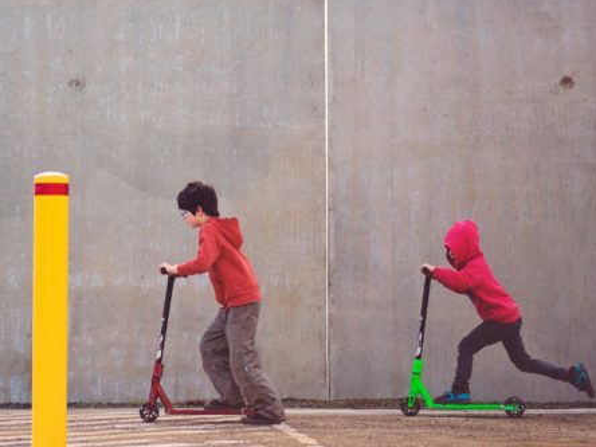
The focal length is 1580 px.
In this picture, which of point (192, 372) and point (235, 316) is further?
point (192, 372)

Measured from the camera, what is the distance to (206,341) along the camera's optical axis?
11.5 meters

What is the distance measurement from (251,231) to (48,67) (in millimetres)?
2232

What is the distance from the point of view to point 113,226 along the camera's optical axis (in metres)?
13.4

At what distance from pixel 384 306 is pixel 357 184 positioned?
3.51 ft

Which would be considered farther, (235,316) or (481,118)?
(481,118)

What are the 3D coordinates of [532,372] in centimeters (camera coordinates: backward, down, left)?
(-1269, 118, -185)

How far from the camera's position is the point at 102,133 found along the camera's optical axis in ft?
44.0

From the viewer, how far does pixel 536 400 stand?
13745mm

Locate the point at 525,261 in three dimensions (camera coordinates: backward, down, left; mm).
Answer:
(-13760, 323, -1945)

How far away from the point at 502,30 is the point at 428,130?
1105 millimetres

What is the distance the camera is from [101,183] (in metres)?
13.4

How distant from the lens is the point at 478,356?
13747mm

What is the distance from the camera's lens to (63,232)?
7.91 metres

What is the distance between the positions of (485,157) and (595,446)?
4.48 meters

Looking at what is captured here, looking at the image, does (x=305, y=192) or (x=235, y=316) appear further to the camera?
(x=305, y=192)

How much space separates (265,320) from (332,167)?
1.43 metres

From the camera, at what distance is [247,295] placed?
36.8ft

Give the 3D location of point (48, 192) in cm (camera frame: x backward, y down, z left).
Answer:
(-784, -15, 124)

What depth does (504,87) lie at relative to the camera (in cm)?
1386

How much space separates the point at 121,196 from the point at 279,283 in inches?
60.7
